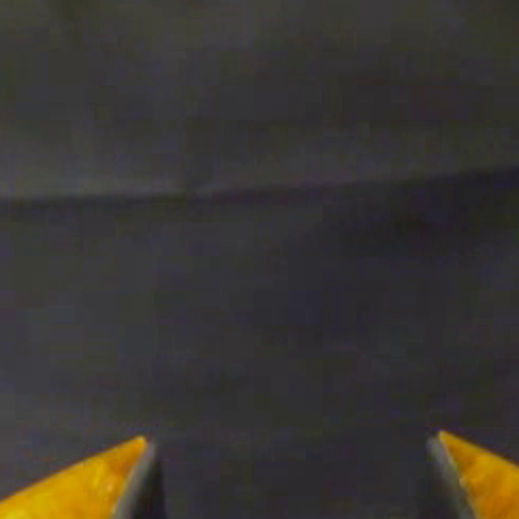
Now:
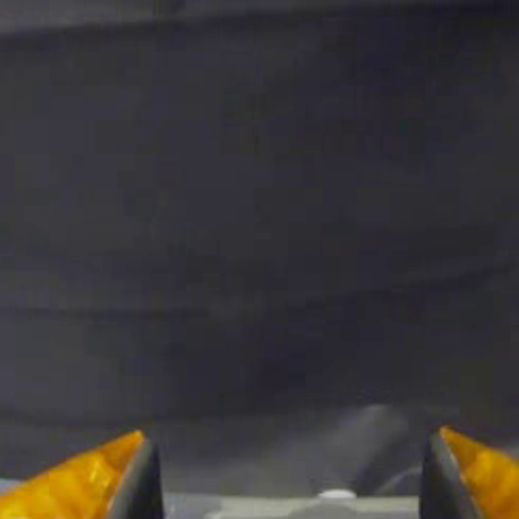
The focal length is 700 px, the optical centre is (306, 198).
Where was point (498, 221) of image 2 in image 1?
[510, 363]
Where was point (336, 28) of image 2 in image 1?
[354, 195]
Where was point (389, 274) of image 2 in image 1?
[403, 413]
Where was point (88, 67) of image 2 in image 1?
[113, 227]
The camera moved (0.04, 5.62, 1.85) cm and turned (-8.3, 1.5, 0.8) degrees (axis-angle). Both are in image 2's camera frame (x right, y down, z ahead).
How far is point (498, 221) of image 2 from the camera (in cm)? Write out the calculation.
Match in image 1: (510, 363)
Lens distortion: too large to triangulate
Depth by eye ~ 59.1 cm
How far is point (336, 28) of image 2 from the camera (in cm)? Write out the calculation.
Match in image 1: (354, 195)
Lens distortion: too large to triangulate
Depth by eye ~ 44.2 cm
